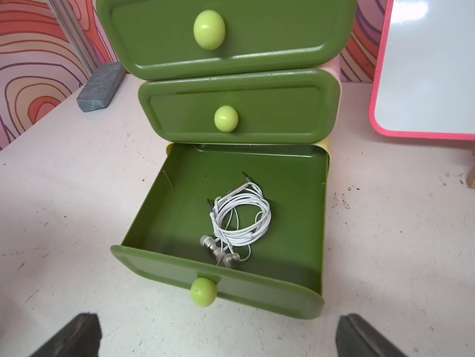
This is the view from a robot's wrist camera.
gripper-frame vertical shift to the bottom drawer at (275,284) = down by 6.3 centimetres
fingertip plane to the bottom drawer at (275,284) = 8.1 centimetres
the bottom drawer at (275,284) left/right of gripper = right
